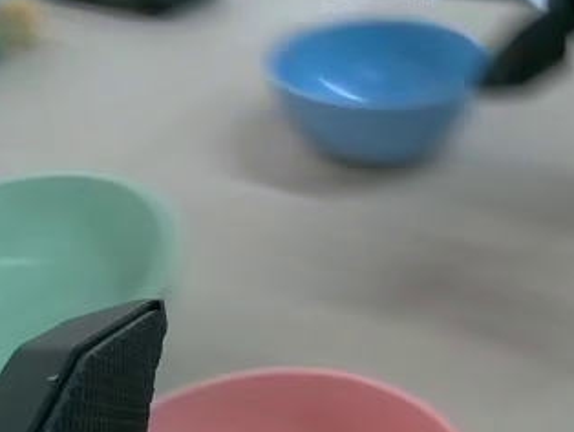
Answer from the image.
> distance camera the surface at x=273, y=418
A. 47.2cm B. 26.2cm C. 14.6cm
B
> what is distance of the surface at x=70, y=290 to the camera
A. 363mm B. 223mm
A
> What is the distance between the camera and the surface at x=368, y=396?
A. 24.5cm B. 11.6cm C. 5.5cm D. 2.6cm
A
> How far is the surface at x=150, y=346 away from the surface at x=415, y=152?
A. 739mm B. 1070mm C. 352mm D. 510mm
C
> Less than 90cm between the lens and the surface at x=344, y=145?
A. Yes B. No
A
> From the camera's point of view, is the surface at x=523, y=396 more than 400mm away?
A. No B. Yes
A
